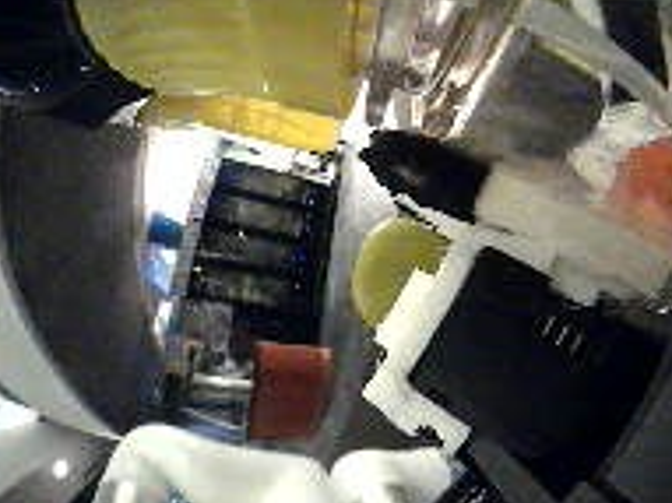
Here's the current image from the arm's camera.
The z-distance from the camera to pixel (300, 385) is 286.9 cm.
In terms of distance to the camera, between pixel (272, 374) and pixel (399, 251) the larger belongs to pixel (272, 374).
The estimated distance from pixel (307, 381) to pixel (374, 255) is 261.7 cm.
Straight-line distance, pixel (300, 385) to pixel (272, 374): 37.7 cm.
